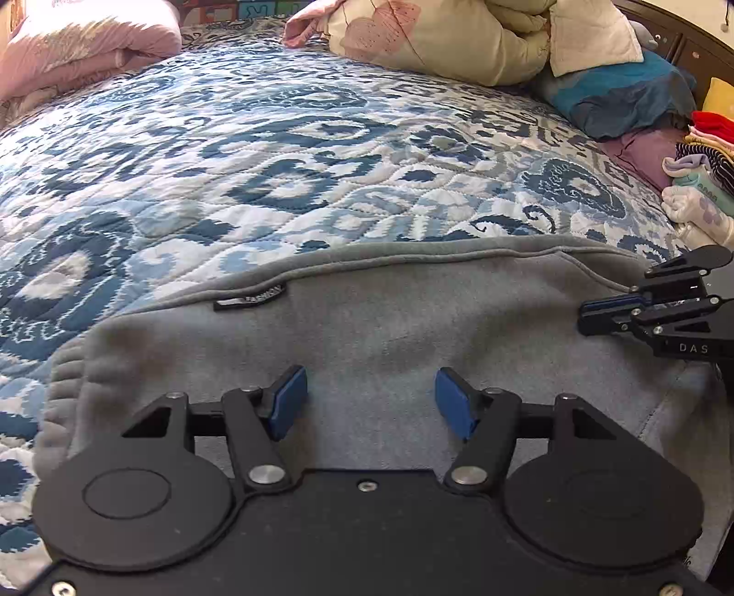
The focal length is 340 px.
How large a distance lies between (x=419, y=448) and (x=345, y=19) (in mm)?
925

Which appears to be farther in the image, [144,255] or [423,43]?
[423,43]

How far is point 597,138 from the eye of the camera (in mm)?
593

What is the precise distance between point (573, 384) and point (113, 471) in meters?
0.205

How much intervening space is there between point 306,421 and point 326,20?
39.49 inches

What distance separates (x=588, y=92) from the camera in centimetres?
59.8

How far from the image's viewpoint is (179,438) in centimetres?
6.9

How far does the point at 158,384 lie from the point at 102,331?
1.59 inches

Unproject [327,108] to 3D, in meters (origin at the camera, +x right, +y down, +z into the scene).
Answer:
(-0.054, -0.246, 0.402)

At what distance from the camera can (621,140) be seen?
1.850 ft

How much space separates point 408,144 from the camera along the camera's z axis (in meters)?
0.353

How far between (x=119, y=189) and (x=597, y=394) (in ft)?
1.312

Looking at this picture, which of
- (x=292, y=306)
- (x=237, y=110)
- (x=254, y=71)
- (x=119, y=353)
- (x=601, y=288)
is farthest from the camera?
(x=254, y=71)

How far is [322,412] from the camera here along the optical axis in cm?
13.9

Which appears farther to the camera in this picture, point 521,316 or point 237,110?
point 237,110

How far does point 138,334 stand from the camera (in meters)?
0.135

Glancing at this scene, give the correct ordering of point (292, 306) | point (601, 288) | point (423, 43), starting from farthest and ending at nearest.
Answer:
point (423, 43)
point (601, 288)
point (292, 306)

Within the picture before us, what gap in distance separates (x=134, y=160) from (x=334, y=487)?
36.9 centimetres

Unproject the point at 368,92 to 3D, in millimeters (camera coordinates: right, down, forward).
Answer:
(0, -334, 494)

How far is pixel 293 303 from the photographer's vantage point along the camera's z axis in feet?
0.565

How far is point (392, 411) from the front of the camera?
143 millimetres

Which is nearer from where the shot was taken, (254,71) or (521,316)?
(521,316)

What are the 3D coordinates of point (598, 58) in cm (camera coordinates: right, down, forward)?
(58.7, -60.5, 56.0)
